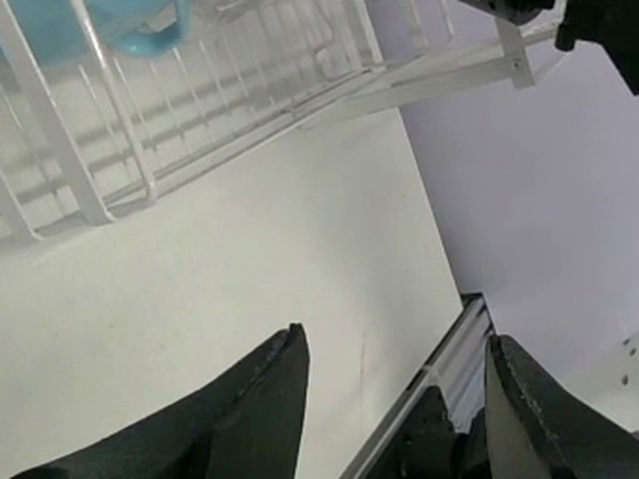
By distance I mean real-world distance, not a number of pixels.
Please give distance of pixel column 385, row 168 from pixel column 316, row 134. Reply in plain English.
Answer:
The straight-line distance between pixel column 385, row 168 and pixel column 316, row 134 is 0.123 m.
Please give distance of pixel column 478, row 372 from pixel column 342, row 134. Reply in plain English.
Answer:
The straight-line distance between pixel column 478, row 372 and pixel column 342, row 134 is 0.357 m.
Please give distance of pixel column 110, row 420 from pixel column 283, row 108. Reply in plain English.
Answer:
The straight-line distance between pixel column 110, row 420 and pixel column 283, row 108 is 0.311 m.
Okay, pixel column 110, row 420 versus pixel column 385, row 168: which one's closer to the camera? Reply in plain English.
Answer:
Comparing how far pixel column 110, row 420 and pixel column 385, row 168 are from the camera, the nearer is pixel column 110, row 420.
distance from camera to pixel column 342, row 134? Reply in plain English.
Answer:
In camera coordinates, pixel column 342, row 134 has a depth of 0.720 m.
